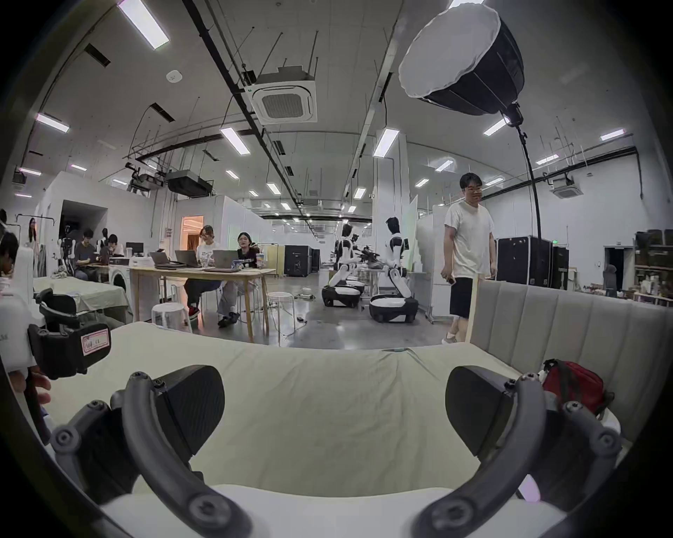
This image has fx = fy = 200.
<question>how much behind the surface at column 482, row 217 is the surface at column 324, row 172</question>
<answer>6.63 m.</answer>
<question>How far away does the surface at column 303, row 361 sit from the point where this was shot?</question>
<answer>0.74 m.</answer>
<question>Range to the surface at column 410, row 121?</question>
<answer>4.42 m.</answer>
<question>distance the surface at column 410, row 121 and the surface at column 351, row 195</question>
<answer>4.17 m.</answer>
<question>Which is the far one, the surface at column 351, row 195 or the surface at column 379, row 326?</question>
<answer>The surface at column 351, row 195.</answer>
